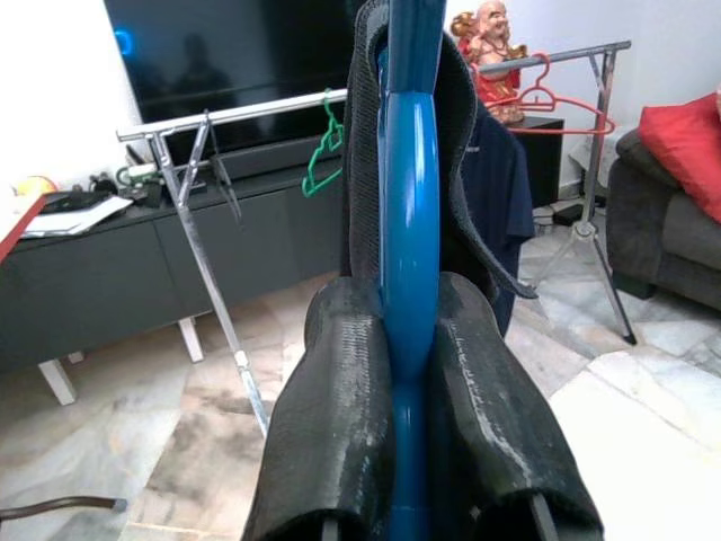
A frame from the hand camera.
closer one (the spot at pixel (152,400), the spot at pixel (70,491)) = spot at pixel (70,491)
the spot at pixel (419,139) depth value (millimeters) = 78
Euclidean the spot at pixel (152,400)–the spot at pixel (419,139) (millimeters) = 1459
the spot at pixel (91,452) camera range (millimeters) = 1171
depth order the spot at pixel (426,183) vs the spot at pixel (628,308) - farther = spot at pixel (628,308)
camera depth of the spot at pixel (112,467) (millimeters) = 1119
